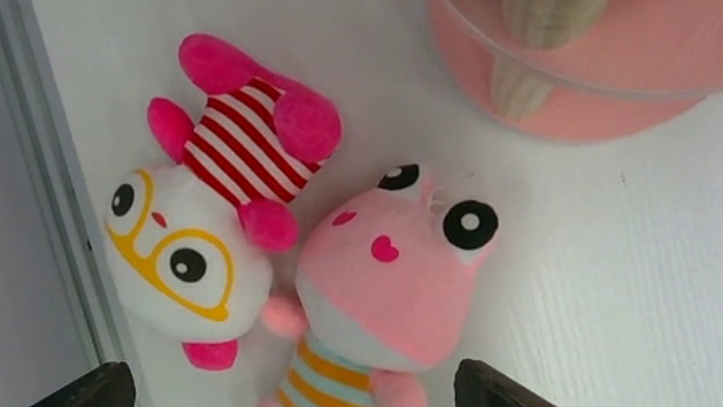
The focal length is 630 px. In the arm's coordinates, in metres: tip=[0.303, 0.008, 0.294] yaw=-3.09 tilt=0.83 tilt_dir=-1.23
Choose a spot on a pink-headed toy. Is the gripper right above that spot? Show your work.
Pink-headed toy: at (388, 267)
Going straight down, the gripper lands at: (405, 304)
Gap right in the picture ≈ -0.009 m
Gap up in the picture ≈ 0.019 m
Picture right, in the arm's axes = (cos(yaw), sin(yaw)) = (cos(-3.09), sin(-3.09)) = (-0.999, -0.052)
Picture up, in the arm's axes = (-sin(yaw), cos(yaw)) = (0.052, -0.999)
Move = gap right * picture right + gap up * picture up = -0.009 * (-0.999, -0.052) + 0.019 * (0.052, -0.999) = (0.010, -0.019) m
Target = tip + move = (0.303, 0.008) + (0.010, -0.019) = (0.313, -0.011) m
Length of the move = sqrt(0.010^2 + (-0.019)^2) = 0.021 m
Lined up (within 0.02 m)? 0.021 >= 0.02, so no
